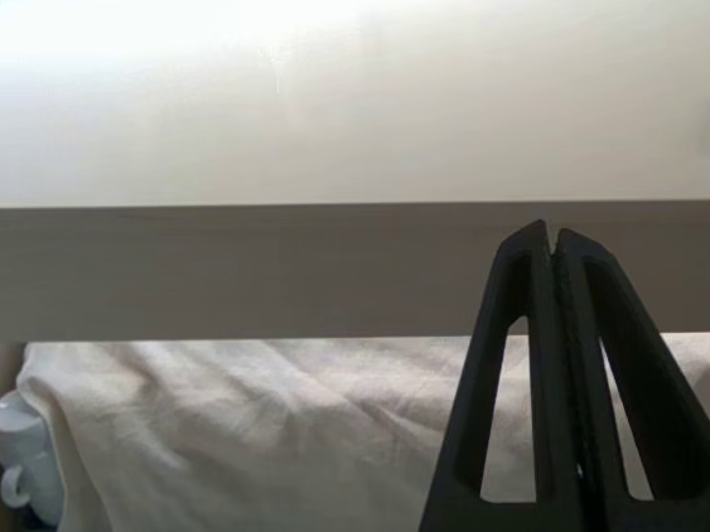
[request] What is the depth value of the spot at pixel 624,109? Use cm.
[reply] ~45.2 centimeters
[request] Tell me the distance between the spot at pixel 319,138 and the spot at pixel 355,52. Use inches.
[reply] ~3.9 inches
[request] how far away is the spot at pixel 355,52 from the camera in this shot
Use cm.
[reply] ~53.0 centimeters
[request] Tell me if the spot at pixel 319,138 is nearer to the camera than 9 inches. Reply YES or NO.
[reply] NO
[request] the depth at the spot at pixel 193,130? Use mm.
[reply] ~475 millimeters
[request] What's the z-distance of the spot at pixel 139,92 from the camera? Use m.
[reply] ~0.514 meters
